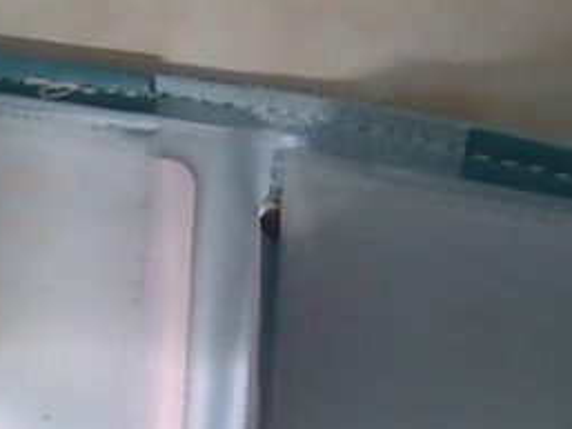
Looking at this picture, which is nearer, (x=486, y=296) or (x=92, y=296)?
(x=486, y=296)

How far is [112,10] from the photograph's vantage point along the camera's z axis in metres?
0.12

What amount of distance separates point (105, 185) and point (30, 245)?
17mm

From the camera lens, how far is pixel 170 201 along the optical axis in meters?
0.12

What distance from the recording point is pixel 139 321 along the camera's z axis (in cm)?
12.7

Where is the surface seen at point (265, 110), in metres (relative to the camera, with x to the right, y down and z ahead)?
(-0.003, -0.013, 0.115)

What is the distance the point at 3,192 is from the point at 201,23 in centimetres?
4.1

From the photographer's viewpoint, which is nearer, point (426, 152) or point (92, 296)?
point (426, 152)

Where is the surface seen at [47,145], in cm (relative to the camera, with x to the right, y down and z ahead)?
(-3.4, -1.0, 12.7)

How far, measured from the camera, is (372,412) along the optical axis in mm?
118

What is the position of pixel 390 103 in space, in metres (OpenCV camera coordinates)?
(0.012, -0.013, 0.110)

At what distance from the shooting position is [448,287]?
11.0 cm

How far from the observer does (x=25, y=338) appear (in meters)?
0.14

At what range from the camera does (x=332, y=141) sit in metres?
0.11

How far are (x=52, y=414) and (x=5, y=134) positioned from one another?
0.148ft

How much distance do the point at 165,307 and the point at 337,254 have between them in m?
0.03

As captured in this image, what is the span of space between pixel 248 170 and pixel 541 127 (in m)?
0.04

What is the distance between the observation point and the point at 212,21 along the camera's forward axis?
0.12 m

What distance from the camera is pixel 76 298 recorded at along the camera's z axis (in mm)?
130

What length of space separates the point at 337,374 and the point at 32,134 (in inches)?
2.19
